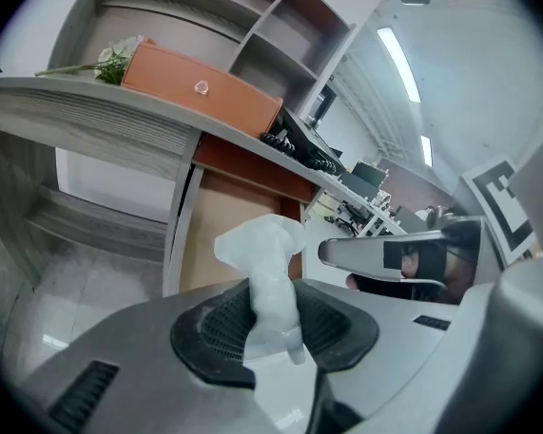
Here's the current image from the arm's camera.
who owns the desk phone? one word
Unknown

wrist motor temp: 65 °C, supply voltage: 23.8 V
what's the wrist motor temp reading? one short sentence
The wrist motor is at 65 °C.

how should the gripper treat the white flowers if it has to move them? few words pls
Gently, by the stem

Please tell me the depth of the orange box at pixel [201, 88] as seen from the camera. Measure in cm. Roughly is fine. Don't use digits.
Fourteen centimetres

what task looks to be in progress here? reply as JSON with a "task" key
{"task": "moving a whitish translucent item at or near an open drawer"}

